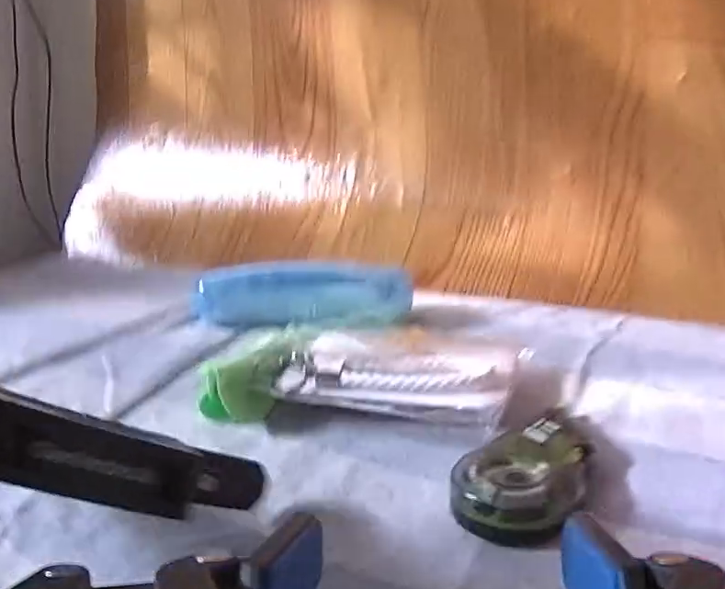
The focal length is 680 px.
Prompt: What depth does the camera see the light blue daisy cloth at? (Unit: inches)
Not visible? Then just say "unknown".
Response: unknown

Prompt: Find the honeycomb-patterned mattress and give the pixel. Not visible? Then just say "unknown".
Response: unknown

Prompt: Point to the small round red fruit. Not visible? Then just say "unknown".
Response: unknown

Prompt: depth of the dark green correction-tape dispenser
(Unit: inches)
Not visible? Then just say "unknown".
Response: ~9.0 inches.

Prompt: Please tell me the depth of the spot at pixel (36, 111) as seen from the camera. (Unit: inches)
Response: ~31.0 inches.

